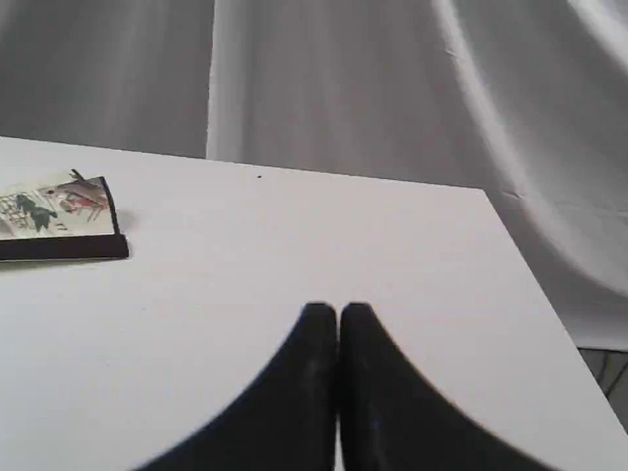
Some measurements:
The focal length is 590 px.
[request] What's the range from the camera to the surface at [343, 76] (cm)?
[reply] About 136.7 cm
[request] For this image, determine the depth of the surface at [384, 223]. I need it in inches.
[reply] About 23.7 in
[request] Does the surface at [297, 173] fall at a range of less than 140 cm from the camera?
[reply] Yep
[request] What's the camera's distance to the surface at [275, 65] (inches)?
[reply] About 53.2 in
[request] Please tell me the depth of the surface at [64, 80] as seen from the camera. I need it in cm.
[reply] About 137.5 cm
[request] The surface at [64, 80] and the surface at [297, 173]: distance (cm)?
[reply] About 93.0 cm
